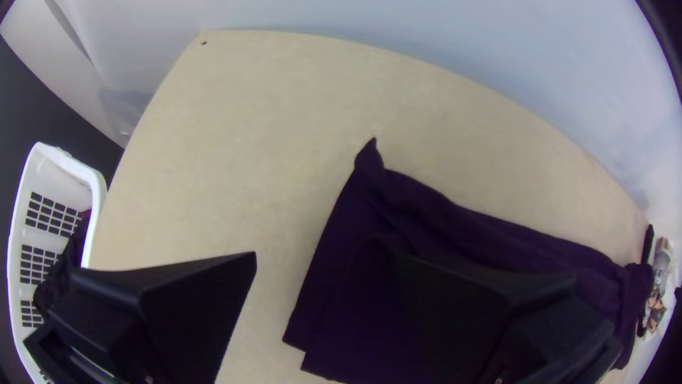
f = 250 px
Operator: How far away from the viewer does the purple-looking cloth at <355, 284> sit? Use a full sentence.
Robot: The camera sees the purple-looking cloth at <355, 284> at a depth of 14 centimetres.
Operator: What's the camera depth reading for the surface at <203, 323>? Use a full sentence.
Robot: The estimated depth of the surface at <203, 323> from the camera is 6 centimetres.
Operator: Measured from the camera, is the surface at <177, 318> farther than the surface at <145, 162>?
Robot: No.
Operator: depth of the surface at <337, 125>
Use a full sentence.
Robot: As far as I can tell, the surface at <337, 125> is 20 centimetres from the camera.
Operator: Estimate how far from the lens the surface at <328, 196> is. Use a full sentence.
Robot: In camera coordinates, the surface at <328, 196> has a depth of 18 centimetres.
